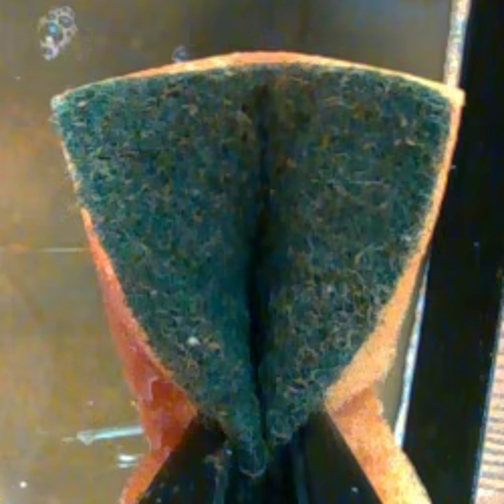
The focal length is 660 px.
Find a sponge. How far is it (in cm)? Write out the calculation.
Position in the image: (261, 160)
Opposite edges: (249, 470), (259, 53)
Span in the image = sqrt((259 - 249)**2 + (470 - 53)**2) = 417 px
Actual span ~ 5.6 cm
Distance = focal length * actual span / span in the image = 660 * 5.6 / 417 = 8.9 cm
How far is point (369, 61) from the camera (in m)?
0.209
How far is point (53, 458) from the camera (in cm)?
18.7
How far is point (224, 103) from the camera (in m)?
0.090
